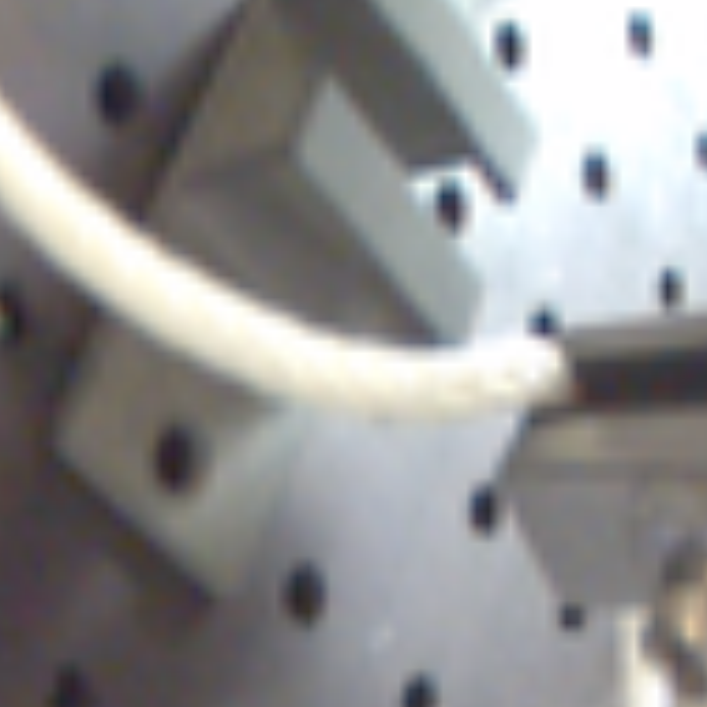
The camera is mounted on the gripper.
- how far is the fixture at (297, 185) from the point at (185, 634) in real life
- Approximately 1.8 in
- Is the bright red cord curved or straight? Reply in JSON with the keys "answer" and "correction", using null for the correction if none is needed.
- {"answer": "curved", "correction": "The cord is cream or off-white, not bright red."}
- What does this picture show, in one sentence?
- It is a blurry close-up of a whitish cord curving past grey metal parts on a metal surface full of holes.
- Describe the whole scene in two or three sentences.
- A thick, pale cord curves in from the left and ends at a grey metal part with a dark slot on the right. Behind it, an angular grey metal piece with two prongs sits on a flat metal surface dotted with regularly spaced dark holes. The image is blurry, and the surface is much brighter toward the upper right.
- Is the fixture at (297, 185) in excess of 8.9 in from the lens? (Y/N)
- N
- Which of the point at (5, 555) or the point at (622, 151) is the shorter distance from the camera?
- The point at (5, 555)
